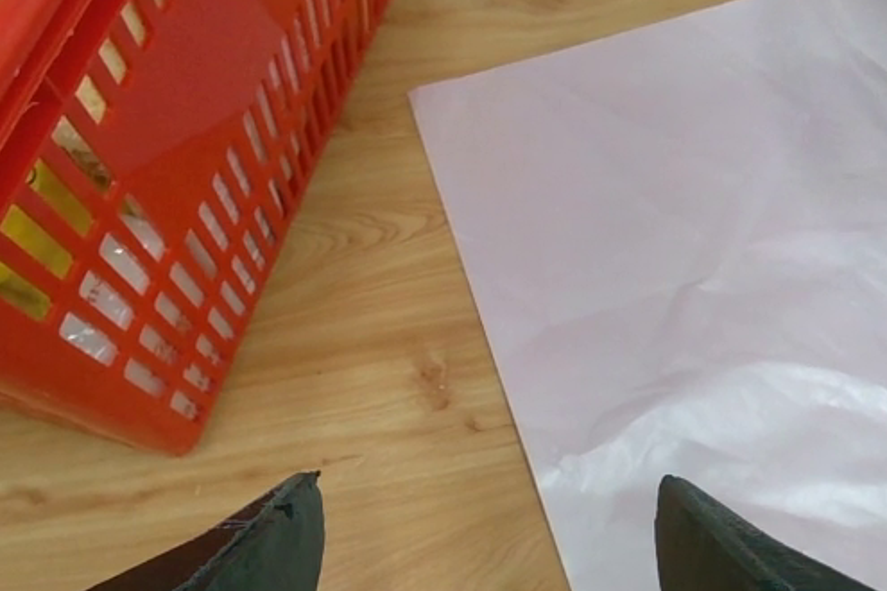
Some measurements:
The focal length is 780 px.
1. Which way should the end effector shift to line up with the red basket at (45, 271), left or right?
Left.
2. How far is the red basket in front of your fingers, counting only the gripper's forward direction? Report lengths in inches.
3.6 in.
